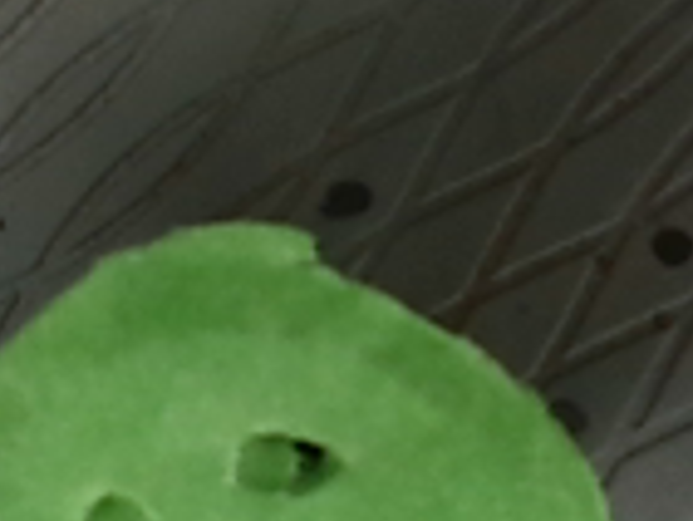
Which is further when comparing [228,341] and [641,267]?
[641,267]

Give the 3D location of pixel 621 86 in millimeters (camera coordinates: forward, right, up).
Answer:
(142, 26, 16)

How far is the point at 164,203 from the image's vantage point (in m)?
0.141

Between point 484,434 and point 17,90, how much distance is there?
6.3cm

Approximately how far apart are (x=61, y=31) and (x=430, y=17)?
0.034 m

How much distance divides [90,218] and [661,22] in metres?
0.056

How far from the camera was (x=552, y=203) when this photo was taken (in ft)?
0.463

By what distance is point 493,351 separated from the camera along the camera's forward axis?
0.461 ft

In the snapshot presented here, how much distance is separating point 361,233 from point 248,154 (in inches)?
0.51

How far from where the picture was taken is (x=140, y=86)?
0.142 metres

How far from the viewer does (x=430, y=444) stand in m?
0.102

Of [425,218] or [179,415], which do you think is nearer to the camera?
[179,415]

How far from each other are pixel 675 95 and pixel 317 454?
2.23 inches

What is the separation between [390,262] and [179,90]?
2.6 cm

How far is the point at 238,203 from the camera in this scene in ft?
0.463

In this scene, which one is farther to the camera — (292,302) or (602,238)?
(602,238)

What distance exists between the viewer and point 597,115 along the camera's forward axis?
0.464 ft

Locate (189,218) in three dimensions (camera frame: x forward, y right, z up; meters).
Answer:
(0.141, -0.015, 0.004)

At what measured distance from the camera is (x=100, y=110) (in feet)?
0.464

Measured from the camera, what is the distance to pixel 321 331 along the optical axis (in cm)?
10.2

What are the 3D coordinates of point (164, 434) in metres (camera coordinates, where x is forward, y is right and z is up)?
(0.103, -0.013, -0.012)
